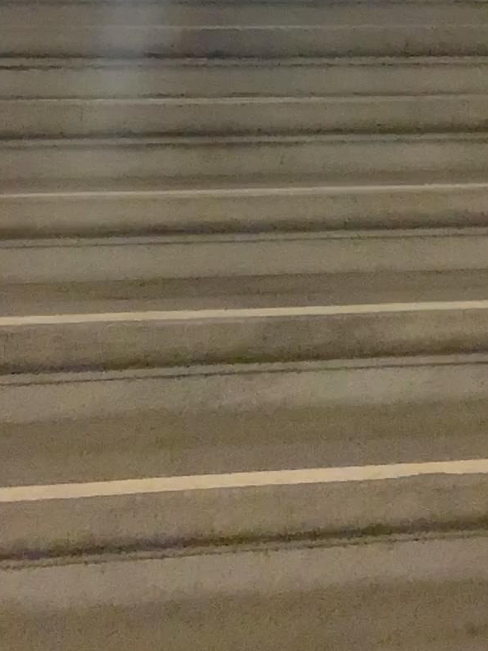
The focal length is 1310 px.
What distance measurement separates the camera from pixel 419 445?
6.15ft

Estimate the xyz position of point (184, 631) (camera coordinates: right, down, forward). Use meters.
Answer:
(-0.07, 0.37, 1.67)

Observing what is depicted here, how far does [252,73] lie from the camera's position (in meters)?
2.82

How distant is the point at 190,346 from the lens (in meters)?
2.10

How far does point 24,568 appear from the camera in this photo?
173 cm

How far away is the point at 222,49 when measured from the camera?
9.38 ft

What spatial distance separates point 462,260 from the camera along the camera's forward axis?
2284 mm

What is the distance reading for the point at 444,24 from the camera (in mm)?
2923

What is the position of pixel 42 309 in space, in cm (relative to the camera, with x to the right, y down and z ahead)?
(-32, -3, 215)

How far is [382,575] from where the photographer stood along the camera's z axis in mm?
1771

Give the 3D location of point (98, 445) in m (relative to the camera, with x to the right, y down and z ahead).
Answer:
(-0.20, 0.16, 1.88)

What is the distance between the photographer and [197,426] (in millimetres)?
1932
